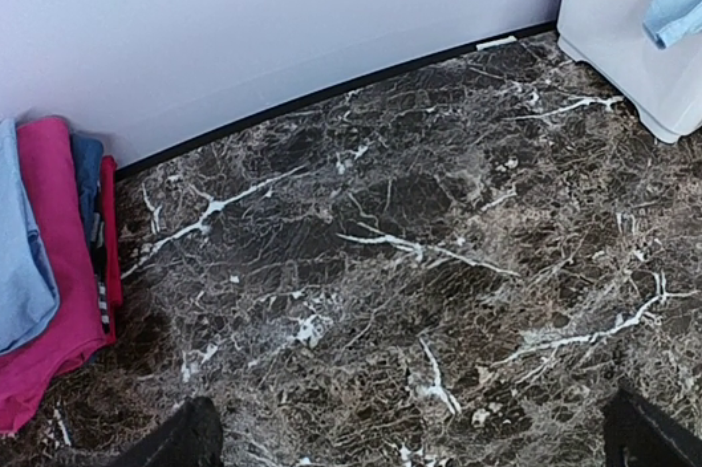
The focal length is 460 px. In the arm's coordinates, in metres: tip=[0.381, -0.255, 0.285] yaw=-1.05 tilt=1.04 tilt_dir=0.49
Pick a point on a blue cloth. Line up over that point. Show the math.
Blue cloth: pixel (86, 149)
Spot straight below the gripper: (396, 454)
Gap right in the picture ~ -0.319 m
Gap up in the picture ~ 0.245 m
Picture right, in the arm's axes = (cos(yaw), sin(yaw)) = (cos(-1.05), sin(-1.05)) = (0.498, -0.867)
Picture up, in the arm's axes = (-sin(yaw), cos(yaw)) = (0.867, 0.498)
Move = gap right * picture right + gap up * picture up = -0.319 * (0.498, -0.867) + 0.245 * (0.867, 0.498) = (0.054, 0.399) m
New position = tip + move = (0.381, -0.255) + (0.054, 0.399) = (0.435, 0.144) m
Distance to move = sqrt(0.054**2 + 0.399**2) = 0.403 m
Lined up to begin with (within 0.02 m)? 0.403 >= 0.02, so no
